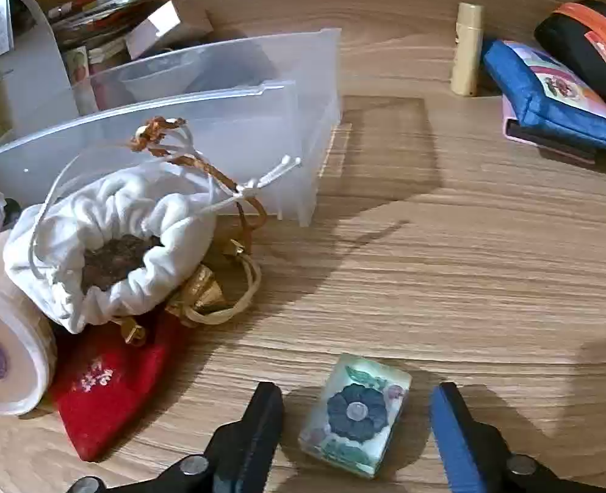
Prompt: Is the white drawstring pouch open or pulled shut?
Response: Open

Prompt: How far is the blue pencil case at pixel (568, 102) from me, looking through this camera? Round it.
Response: 0.20 m

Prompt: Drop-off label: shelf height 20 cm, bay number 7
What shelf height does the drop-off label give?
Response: 20 cm

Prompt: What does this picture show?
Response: A gripper's two dark fingers are on either side of a small flower-patterned block on a wooden surface, with cloth pouches, a clear plastic bin and other small items around it.

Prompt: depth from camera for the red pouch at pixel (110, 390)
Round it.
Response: 0.12 m

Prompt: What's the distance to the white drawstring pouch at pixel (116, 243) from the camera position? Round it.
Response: 0.13 m

